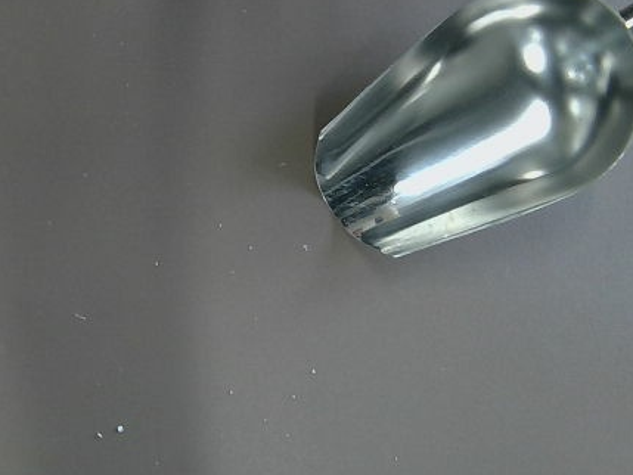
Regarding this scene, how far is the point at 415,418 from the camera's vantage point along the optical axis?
353 mm

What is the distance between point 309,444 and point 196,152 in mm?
158

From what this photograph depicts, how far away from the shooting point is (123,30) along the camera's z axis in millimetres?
327

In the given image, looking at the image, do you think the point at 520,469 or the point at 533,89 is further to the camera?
the point at 520,469

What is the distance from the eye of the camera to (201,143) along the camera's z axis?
13.15 inches

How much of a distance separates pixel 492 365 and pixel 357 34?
0.585ft

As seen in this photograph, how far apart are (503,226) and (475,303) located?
41mm

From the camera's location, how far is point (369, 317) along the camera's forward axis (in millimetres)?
347

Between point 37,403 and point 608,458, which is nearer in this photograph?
point 37,403

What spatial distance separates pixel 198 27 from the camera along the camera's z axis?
0.329m

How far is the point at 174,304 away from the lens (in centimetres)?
34.0

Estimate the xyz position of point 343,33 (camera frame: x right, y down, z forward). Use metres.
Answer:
(0.013, -0.101, 0.335)

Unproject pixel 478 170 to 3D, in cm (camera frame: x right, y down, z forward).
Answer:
(7.5, -3.1, 32.4)

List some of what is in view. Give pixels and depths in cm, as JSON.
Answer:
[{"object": "metal scoop", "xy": [481, 115], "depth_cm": 32.0}]

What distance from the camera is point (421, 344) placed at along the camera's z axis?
1.150ft

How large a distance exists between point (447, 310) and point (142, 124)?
17.9 centimetres

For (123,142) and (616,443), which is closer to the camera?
(123,142)

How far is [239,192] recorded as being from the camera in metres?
0.338
